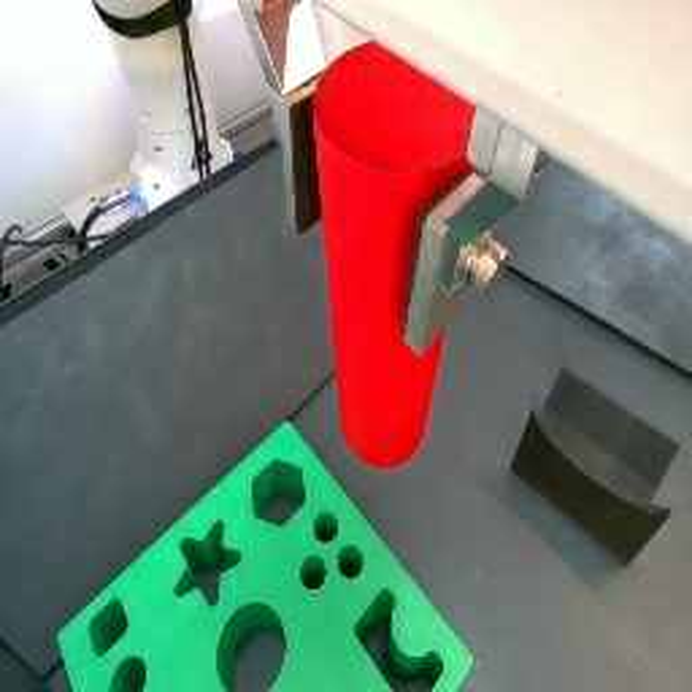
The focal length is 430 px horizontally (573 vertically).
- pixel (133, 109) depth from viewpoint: 22.3 inches
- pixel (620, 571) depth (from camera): 15.4 inches
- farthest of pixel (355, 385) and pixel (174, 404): Pixel (174, 404)
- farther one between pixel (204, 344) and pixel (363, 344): Pixel (204, 344)
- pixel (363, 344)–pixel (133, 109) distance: 21.4 inches
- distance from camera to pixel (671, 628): 14.3 inches
